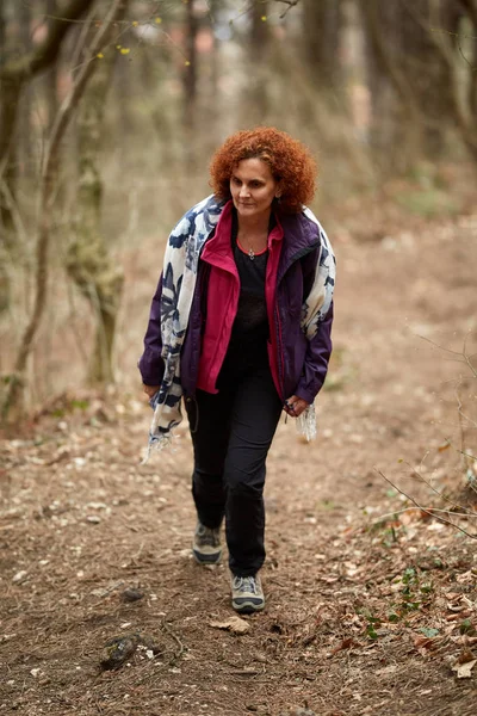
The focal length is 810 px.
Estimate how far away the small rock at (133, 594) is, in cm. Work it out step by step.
Opposite edges: (121, 594), (144, 594)
Actual size ≈ 12.3 cm
Apparent size = 144 − 121 = 23 px
Distance = focal length × actual size ÷ apparent size = 810 × 12.3 ÷ 23 = 433.2 cm
